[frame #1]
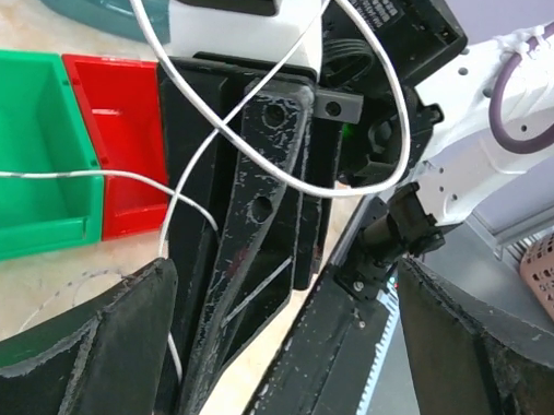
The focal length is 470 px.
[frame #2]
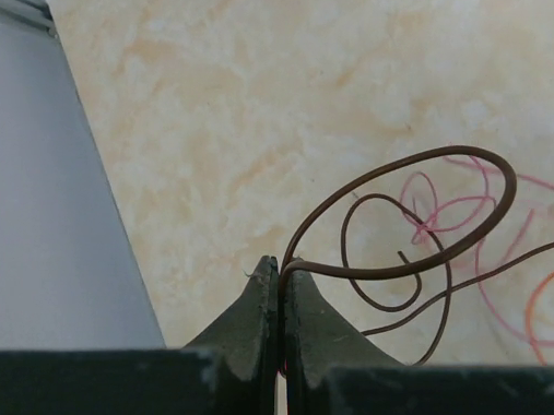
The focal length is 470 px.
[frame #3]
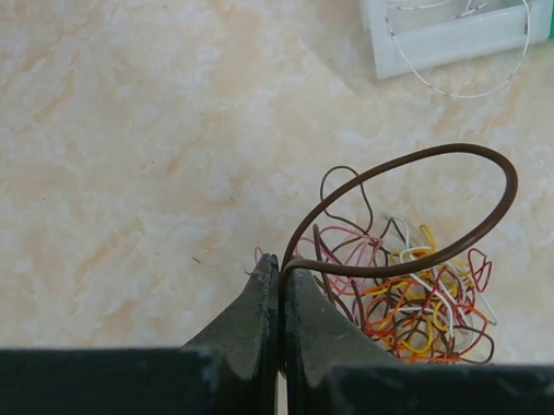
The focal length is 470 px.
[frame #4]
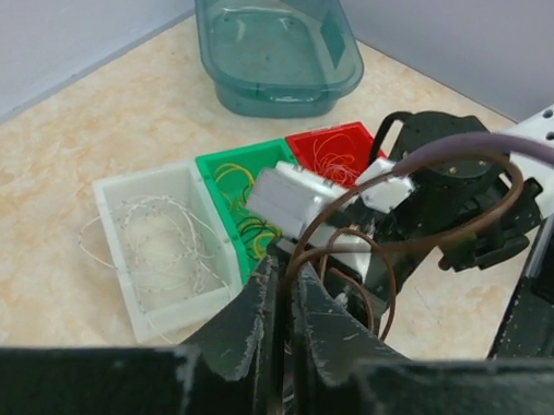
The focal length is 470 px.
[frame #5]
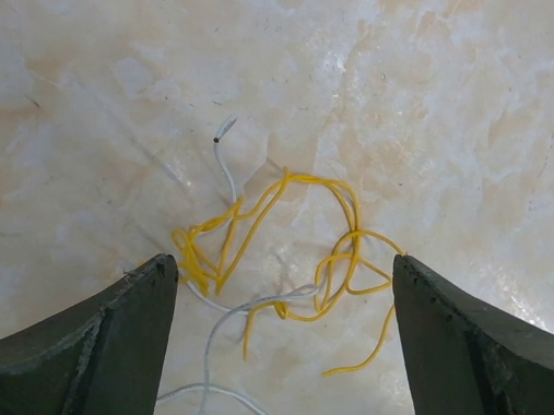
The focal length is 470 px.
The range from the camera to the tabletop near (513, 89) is 25.5 cm.
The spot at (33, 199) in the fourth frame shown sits 60.0 cm from the camera.
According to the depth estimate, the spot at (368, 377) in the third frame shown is 3.3 cm from the camera.
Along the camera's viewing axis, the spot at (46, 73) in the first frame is 45.3 cm out.
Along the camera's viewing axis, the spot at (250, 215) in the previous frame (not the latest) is 59.9 cm out.
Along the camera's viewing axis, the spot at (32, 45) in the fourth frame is 67.6 cm out.
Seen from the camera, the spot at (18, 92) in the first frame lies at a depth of 45.9 cm.
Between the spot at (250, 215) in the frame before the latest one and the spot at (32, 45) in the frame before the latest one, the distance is 40.7 cm.
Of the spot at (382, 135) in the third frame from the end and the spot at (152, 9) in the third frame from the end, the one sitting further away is the spot at (152, 9) in the third frame from the end.
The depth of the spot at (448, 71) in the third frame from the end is 36.2 cm.
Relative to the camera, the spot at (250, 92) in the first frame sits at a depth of 15.9 cm.
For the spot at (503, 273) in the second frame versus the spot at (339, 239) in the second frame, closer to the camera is the spot at (503, 273) in the second frame.
